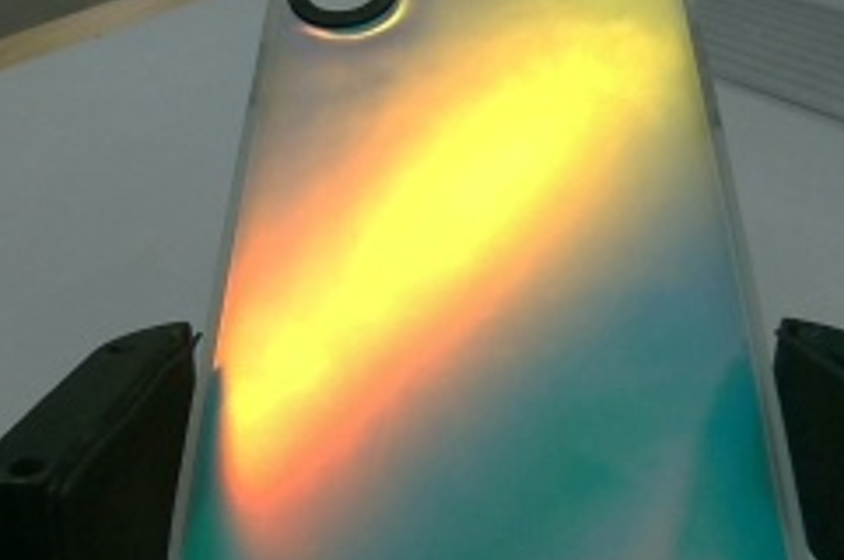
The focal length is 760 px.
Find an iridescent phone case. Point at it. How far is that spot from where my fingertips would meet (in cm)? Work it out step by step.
Where the fingertips would meet: at (464, 372), depth ~ 11.4 cm
Iridescent phone case: at (495, 558), depth ~ 7.7 cm
Ahead = object depth - fingertip depth = 7.7 - 11.4 = -3.7 cm
Right of the fingertips ~ 0.0 cm
Down from the fingertips ~ 1.7 cm
Straight-line distance = sqrt(ahead**2 + right**2 + down**2) = sqrt((-3.7)**2 + 0.0**2 + 1.7**2) = 4.1 cm
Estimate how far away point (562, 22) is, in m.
0.12
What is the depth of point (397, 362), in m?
0.09
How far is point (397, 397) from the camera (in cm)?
8.5
